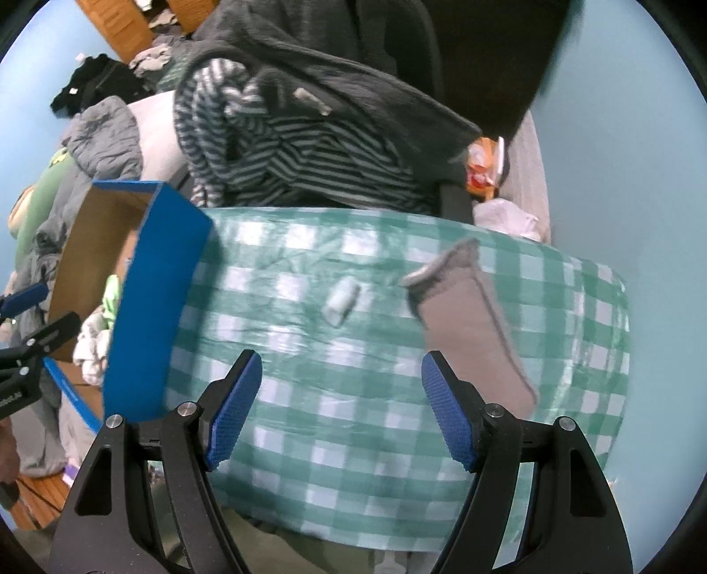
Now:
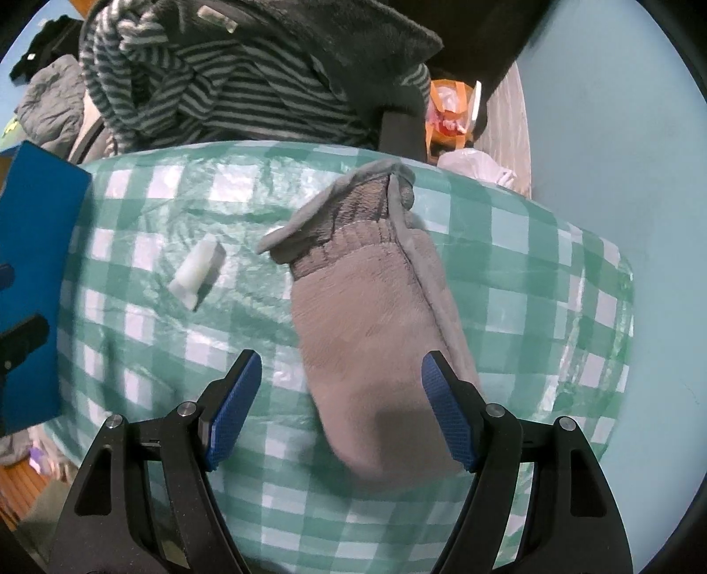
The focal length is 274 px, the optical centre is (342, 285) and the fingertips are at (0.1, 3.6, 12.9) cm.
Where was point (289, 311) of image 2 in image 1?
[406, 324]
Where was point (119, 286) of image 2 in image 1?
[261, 312]
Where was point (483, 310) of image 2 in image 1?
[518, 318]
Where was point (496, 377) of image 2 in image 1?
[531, 361]
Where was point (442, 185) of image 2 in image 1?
[489, 243]
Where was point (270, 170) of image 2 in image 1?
[384, 234]
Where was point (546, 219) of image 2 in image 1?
[555, 257]
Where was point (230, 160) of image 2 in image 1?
[354, 226]
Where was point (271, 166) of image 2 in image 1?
[384, 231]
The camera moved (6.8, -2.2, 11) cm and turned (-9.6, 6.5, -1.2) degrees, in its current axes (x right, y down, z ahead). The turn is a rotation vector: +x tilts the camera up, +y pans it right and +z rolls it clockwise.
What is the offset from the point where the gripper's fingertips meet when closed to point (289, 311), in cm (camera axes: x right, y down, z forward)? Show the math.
Match in image 1: (406, 324)
Lens distortion: small
Corrected for the turn = (406, 324) rotated by (9.6, -6.5, 1.2) degrees = (373, 278)
Disparity in x = 373 - 289 = 84 px
Pixels from centre = 373 - 342 = 31 px
Depth = (focal length * move right - pixels from centre * move ahead) / disparity = (274 * 6.8 - 31 * 11) / 84 = (1863.2 - 341) / 84 = 1522.2 / 84 = 18.1 cm
Right of the camera = (x - centre x) * depth / focal length = (289 - 342) * 18.1 / 274 = -3.5 cm
Down from the camera = (y - centre y) * depth / focal length = (311 - 285) * 18.1 / 274 = 1.7 cm
From the fingertips = (right, down, depth) - fingertips = (-3.5, 1.7, 18.1) - (0.1, 3.6, 12.9) = (-3.6, -1.9, 5.2) cm
If I closed now, would that point be between the fingertips? no
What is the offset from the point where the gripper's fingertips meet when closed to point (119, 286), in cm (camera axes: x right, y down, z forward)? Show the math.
Match in image 1: (261, 312)
Lens distortion: too large to triangulate
Depth by eye ~ 17.8 cm
Right of the camera ~ -19.3 cm
Down from the camera ~ 0.0 cm
From the fingertips = (right, down, depth) - fingertips = (-19.3, 0.0, 17.8) - (0.1, 3.6, 12.9) = (-19.4, -3.6, 4.9) cm
If I closed now, would that point be between the fingertips? no
